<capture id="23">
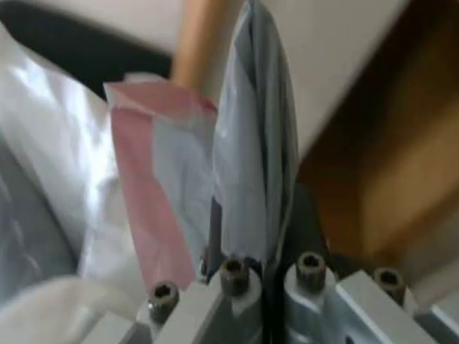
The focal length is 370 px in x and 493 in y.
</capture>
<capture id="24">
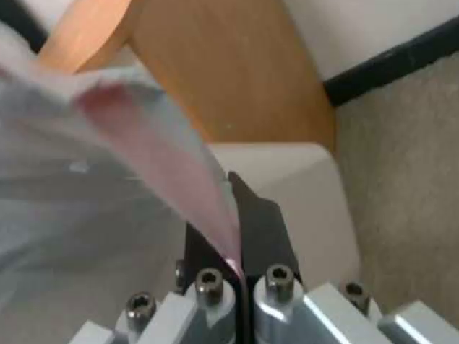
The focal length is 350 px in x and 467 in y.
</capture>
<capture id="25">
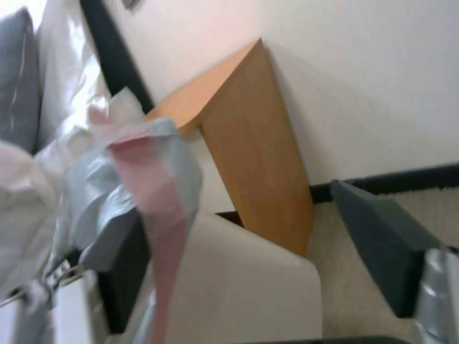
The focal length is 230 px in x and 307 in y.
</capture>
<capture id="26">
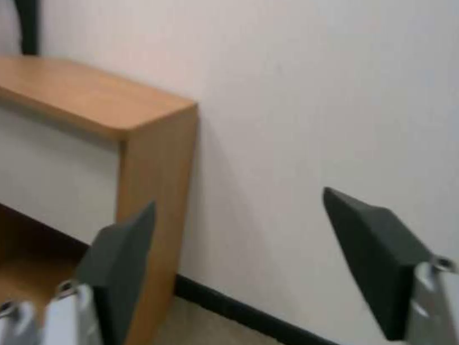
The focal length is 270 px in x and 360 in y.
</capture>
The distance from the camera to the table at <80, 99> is 43.7 centimetres.
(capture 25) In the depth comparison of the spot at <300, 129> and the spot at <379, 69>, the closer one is the spot at <379, 69>.
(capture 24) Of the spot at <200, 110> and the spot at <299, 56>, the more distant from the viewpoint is the spot at <299, 56>.
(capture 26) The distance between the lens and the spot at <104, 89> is 53.9 centimetres.
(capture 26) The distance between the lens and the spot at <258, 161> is 68.6 centimetres.
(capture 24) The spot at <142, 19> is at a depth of 33.4 centimetres.
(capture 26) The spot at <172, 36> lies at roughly 67.1 centimetres from the camera.
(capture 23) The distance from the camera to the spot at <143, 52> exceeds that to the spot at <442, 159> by 26.7 centimetres.
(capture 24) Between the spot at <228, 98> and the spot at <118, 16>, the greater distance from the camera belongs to the spot at <228, 98>.
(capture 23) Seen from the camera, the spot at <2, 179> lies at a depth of 65.6 centimetres.
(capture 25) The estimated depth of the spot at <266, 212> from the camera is 53.5 centimetres.
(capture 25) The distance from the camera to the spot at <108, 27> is 78.5 centimetres.
